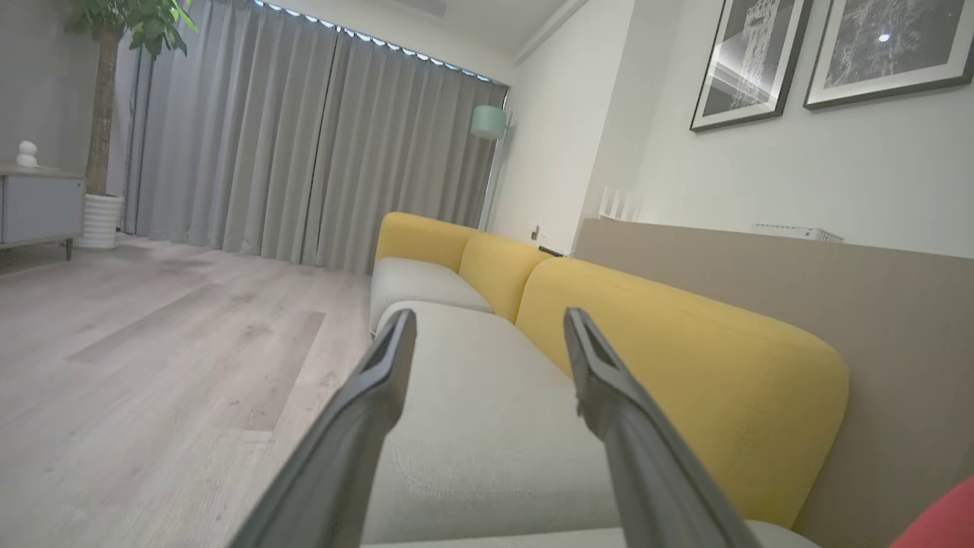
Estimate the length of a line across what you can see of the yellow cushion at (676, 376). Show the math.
Real size ≈ 109.9 cm
Edge pixels: (522, 302), (828, 450)
Size in the image = √((828 − 522)² + (450 − 302)²) = 340 px
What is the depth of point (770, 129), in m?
1.352
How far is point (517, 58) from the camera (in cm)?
343.5
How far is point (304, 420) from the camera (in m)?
1.173
